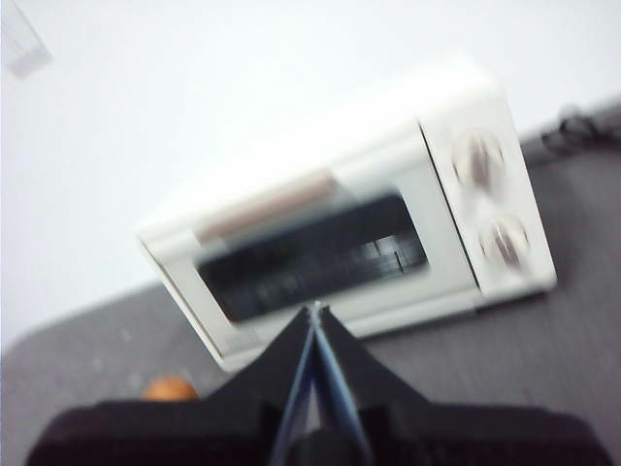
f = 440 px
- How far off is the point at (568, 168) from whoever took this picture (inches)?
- 24.1 inches
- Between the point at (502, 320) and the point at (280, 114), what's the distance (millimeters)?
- 503 millimeters
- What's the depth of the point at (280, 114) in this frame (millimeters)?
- 753 millimeters
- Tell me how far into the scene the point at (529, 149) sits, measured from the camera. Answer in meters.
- 0.698 meters
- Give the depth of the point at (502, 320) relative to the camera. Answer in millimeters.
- 415 millimeters
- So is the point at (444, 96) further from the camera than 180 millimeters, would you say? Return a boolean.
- True
